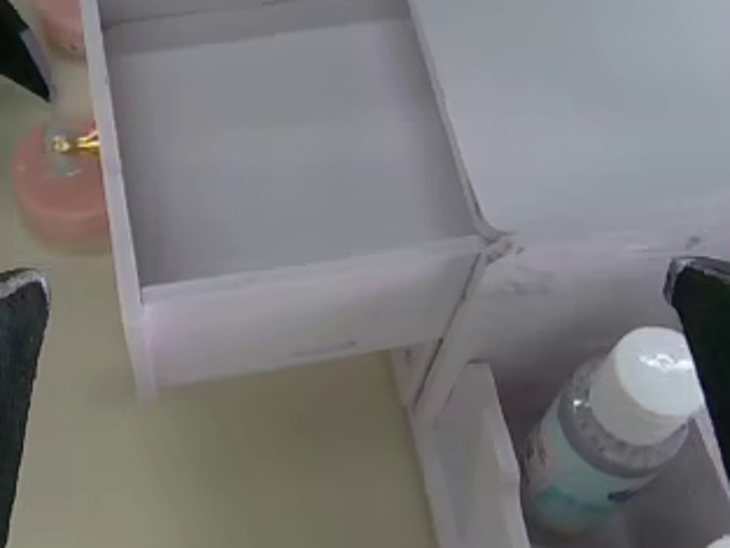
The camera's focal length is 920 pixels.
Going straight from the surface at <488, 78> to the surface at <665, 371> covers 91 mm.
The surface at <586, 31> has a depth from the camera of 270 mm.
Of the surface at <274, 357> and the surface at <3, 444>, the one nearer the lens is the surface at <3, 444>.
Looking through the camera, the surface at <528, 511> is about 270 mm away.
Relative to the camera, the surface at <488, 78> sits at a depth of 254 mm.
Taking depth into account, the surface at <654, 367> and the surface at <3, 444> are 171 mm apart.
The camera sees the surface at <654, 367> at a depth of 222 mm.
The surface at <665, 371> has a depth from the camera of 221 mm.
